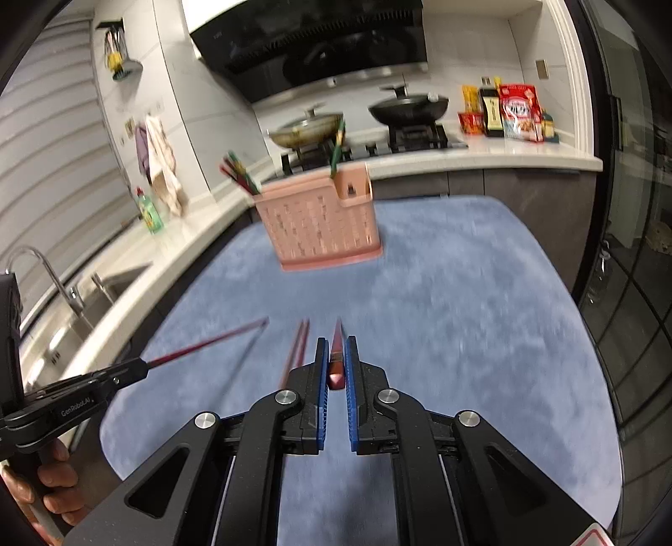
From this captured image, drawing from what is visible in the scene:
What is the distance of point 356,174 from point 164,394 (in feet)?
1.500

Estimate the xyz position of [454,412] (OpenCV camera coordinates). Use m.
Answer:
(0.109, 0.121, 0.203)

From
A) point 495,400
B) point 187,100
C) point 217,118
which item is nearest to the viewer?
point 495,400

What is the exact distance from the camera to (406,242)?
0.445 metres

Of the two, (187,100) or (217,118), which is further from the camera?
(217,118)

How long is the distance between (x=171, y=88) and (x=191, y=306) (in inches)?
32.43

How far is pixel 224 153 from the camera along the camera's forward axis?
0.933 meters

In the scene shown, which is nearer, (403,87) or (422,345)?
(422,345)

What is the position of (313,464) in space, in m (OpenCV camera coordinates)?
(-0.023, 0.167, 0.196)

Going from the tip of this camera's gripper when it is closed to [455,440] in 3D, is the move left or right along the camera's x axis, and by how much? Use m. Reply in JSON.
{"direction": "right", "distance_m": 0.034}

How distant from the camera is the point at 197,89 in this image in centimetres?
71.7

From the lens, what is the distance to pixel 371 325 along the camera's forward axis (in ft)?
1.042

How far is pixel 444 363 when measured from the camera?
0.814 feet

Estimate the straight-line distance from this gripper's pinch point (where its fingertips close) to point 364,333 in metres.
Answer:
0.186

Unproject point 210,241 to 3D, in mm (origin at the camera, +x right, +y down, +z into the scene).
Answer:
(-362, -117, 672)

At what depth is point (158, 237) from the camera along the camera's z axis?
823 mm

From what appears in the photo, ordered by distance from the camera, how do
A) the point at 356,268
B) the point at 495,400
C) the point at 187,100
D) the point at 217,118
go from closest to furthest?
the point at 495,400 < the point at 356,268 < the point at 187,100 < the point at 217,118

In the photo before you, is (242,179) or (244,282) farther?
(244,282)

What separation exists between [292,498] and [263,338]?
0.706 ft

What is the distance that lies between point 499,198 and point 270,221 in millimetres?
716

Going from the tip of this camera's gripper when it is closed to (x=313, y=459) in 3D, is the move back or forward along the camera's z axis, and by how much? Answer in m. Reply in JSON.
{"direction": "forward", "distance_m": 0.071}

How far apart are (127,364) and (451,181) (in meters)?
0.849

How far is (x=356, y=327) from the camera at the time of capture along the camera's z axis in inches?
12.61

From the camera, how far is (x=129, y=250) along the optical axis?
2.873 feet

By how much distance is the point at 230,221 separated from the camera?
76.7 centimetres

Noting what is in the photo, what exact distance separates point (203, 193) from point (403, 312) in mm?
892

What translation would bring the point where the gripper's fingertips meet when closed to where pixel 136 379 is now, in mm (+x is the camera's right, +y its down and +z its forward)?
(-169, 44, 29)
